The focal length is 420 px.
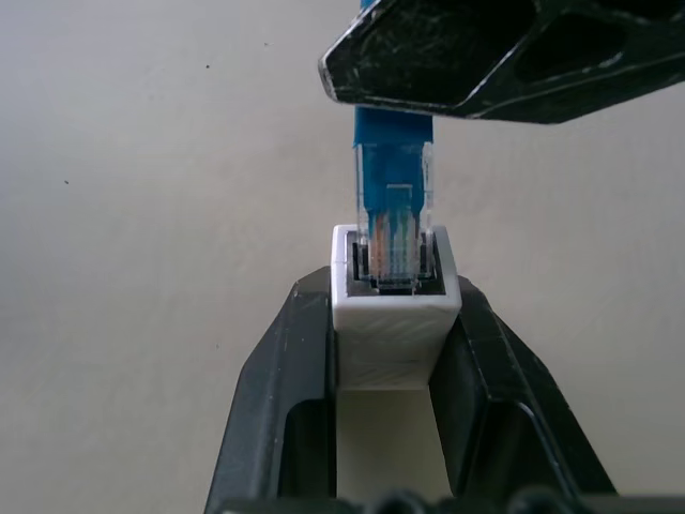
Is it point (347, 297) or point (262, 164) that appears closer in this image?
point (347, 297)

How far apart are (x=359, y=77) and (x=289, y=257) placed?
56 mm

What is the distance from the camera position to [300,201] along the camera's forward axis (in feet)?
0.37

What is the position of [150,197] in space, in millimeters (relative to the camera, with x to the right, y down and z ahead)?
(-50, -16, 109)

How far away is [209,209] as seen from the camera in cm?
10.9

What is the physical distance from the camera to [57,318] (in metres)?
0.10

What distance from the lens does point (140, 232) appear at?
105 millimetres

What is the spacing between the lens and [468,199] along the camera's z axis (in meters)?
0.12

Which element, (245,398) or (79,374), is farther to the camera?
(79,374)

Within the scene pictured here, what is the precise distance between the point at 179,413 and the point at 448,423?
56mm

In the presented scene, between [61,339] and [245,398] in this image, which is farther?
[61,339]

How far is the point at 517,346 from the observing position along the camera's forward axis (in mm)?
65

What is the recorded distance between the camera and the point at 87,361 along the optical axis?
92 millimetres

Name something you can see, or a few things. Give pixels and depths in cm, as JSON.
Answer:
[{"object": "white coupler", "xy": [393, 322], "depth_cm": 7.0}, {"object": "plug", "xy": [393, 209], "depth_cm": 6.5}]

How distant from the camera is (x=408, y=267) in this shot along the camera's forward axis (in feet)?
0.22

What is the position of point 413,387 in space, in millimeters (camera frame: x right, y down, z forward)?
(14, 25, 83)

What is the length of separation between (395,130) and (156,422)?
7.6 cm

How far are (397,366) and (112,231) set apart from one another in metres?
0.08
